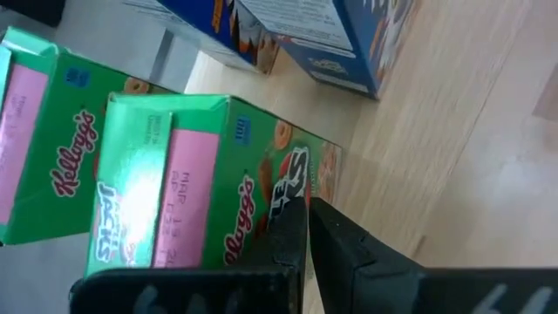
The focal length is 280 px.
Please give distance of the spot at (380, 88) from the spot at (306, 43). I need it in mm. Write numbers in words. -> sixty millimetres
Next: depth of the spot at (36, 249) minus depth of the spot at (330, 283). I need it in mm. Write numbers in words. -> one thousand seven hundred forty-two millimetres
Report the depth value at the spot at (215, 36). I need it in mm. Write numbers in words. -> one hundred forty-one millimetres
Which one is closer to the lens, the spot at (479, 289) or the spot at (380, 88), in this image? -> the spot at (479, 289)
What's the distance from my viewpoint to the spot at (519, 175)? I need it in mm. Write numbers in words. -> one hundred seventy-one millimetres
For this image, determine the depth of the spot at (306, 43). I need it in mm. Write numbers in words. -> one hundred nine millimetres
